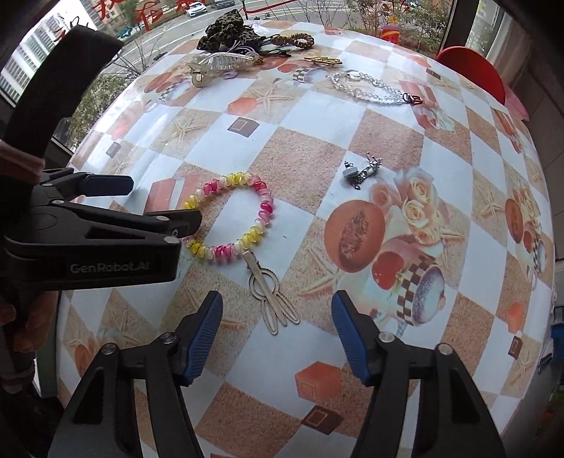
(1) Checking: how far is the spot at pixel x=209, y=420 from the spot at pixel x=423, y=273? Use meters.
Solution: ~0.192m
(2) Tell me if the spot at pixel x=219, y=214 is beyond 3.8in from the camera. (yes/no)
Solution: yes
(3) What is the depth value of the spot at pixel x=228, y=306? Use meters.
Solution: About 0.139m.
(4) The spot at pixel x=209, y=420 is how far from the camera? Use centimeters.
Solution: Depth: 11.6cm.
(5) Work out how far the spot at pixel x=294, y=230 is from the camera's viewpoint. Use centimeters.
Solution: 14.8cm or so.
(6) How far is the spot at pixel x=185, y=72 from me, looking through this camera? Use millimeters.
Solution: Roughly 227mm.
